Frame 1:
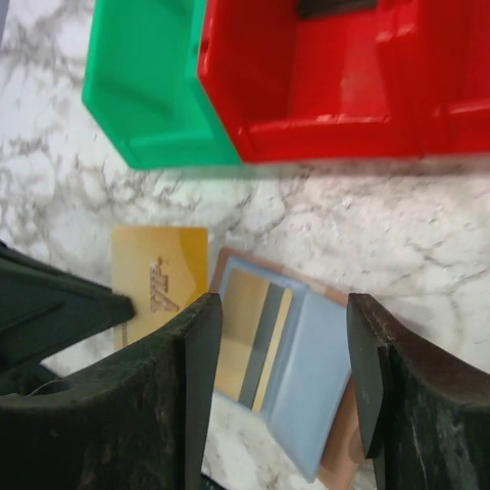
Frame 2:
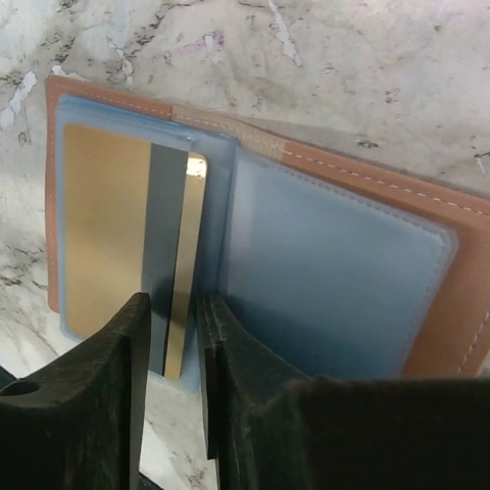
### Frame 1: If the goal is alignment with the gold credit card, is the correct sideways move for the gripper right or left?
left

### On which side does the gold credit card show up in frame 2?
left

